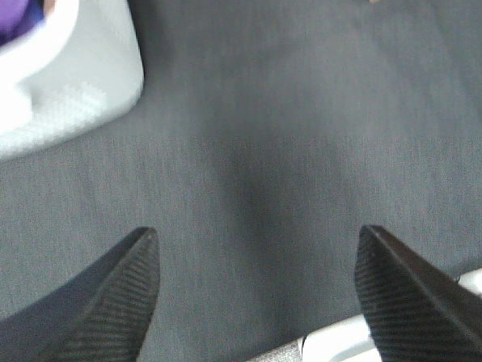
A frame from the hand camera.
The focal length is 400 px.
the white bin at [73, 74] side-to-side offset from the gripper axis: 12.2 centimeters left
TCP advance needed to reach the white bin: 17.2 centimeters
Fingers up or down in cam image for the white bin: up
